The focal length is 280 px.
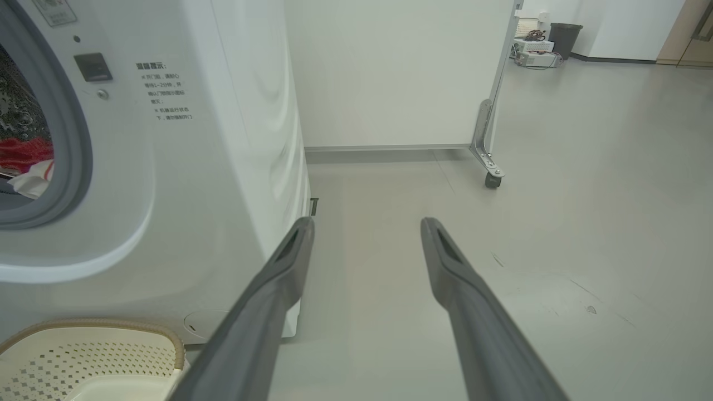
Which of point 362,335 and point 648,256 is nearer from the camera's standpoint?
point 362,335

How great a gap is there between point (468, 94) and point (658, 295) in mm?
683

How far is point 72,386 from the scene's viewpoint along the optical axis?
409 mm

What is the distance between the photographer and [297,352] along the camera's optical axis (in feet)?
1.56

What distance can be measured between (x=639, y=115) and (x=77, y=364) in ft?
7.24

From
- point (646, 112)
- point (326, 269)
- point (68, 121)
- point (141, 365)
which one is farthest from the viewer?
point (646, 112)

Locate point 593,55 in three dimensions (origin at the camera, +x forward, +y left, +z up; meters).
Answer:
(2.335, -2.105, 1.279)

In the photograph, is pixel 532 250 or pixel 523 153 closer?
pixel 532 250

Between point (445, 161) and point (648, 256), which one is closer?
point (648, 256)

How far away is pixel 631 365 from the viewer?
437 millimetres

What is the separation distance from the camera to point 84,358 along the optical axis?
40.6cm

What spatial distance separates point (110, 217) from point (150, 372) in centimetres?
28.7

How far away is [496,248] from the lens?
0.67 m

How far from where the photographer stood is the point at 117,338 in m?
0.38

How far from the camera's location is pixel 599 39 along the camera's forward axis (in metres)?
2.25

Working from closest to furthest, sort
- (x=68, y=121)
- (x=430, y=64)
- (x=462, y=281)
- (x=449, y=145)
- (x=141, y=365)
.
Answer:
(x=462, y=281)
(x=68, y=121)
(x=141, y=365)
(x=430, y=64)
(x=449, y=145)

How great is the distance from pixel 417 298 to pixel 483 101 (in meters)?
0.68

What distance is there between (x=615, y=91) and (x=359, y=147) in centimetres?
182.1

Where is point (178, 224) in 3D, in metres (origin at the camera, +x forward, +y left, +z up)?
(0.288, 0.189, -0.026)

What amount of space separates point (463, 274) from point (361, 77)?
0.83 m

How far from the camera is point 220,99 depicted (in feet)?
0.74

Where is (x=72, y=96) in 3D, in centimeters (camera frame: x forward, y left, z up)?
(21.6, 23.8, 8.6)

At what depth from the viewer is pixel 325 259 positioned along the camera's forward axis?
64.5 cm
